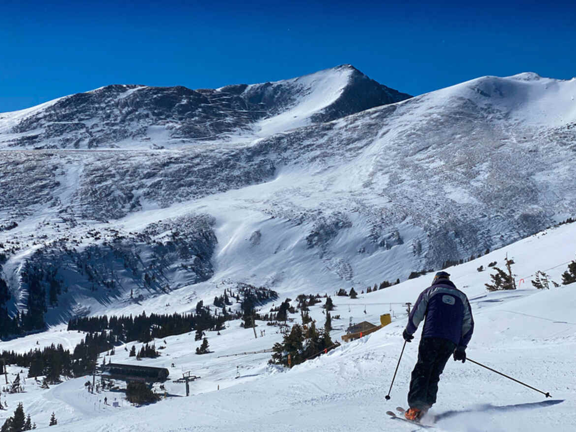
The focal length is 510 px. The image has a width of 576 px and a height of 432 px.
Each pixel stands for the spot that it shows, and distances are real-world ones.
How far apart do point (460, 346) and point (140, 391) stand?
38884 millimetres

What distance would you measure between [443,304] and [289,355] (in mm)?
20567

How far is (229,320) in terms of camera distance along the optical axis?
7115cm

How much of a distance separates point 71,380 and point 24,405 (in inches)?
351

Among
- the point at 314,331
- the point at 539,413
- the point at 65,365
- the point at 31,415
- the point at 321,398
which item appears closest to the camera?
the point at 539,413

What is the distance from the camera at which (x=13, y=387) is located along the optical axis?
46.7 m

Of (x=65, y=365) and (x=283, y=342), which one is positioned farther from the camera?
(x=65, y=365)

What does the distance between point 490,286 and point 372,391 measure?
3053 centimetres

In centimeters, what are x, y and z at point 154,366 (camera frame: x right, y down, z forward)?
(-1208, 1368, 4600)

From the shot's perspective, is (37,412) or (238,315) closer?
(37,412)

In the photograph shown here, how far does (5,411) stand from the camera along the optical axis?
38.7 meters

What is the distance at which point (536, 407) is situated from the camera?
693 centimetres

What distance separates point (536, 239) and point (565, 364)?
54.6 metres

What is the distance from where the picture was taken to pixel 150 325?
76.4m

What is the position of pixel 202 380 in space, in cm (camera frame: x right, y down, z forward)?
(-679, 1307, 4038)

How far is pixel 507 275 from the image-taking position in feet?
128

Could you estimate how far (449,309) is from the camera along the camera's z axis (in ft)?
23.6

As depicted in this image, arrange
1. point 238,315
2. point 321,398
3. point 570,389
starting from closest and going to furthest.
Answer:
point 570,389 < point 321,398 < point 238,315

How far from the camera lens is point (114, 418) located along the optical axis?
9.94 metres

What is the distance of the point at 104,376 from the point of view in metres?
46.9

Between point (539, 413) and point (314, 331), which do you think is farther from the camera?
point (314, 331)

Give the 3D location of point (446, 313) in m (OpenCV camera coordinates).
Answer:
(2.26, 1.39, 7.19)

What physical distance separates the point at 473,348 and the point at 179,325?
6405cm
